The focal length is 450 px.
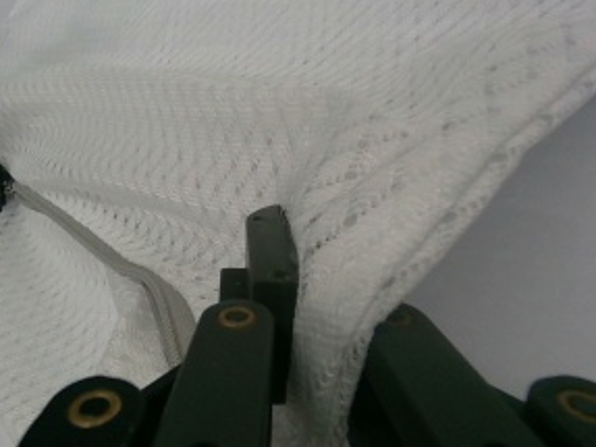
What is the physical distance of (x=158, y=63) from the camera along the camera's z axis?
0.205 meters

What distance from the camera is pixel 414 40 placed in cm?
13.7

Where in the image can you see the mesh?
(225, 94)

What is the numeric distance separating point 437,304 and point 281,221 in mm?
51

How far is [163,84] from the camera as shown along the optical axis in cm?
18.5

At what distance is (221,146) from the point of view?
0.538ft

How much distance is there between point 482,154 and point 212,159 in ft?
0.336

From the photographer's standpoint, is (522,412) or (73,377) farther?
(73,377)

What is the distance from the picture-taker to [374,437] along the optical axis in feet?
0.216

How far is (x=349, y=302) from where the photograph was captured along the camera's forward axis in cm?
7.6

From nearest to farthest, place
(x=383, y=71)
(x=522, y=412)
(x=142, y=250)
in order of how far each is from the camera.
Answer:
(x=522, y=412) < (x=383, y=71) < (x=142, y=250)

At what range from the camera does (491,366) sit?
0.114 metres

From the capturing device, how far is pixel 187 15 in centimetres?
21.2

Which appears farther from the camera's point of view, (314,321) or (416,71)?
(416,71)

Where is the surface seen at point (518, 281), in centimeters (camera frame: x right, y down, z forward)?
(5.4, 1.4, 11.7)

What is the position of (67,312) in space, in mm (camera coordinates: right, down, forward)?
(-95, 37, 178)

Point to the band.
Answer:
[111,260]

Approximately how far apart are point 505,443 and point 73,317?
170 millimetres

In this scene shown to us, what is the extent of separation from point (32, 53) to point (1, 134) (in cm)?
8.3
